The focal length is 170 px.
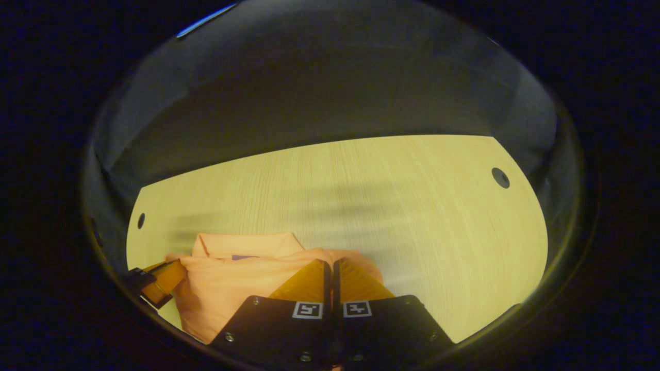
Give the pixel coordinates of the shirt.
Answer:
[227, 288]

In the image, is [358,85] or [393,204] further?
[393,204]

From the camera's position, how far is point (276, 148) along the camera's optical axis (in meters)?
0.392

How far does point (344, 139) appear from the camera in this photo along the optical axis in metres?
0.400

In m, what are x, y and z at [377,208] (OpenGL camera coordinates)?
(0.097, -0.046, -0.334)

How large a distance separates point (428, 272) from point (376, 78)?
0.433 m

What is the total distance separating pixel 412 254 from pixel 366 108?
35.1cm

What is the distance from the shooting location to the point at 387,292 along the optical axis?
84 millimetres

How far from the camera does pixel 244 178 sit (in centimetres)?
40.6

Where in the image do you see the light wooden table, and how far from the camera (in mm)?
[423,216], 307 mm

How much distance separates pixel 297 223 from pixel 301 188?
0.317ft

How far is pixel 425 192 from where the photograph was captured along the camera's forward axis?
34.2cm

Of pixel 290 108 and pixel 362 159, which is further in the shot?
pixel 362 159

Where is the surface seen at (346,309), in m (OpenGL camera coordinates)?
(0.008, -0.068, -0.061)

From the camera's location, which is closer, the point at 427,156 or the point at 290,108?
the point at 290,108

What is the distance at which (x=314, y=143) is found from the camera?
15.61 inches

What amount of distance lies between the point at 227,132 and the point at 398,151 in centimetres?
44.1

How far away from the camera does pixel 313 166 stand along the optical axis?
404 millimetres

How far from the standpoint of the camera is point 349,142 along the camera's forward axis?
17.22 inches
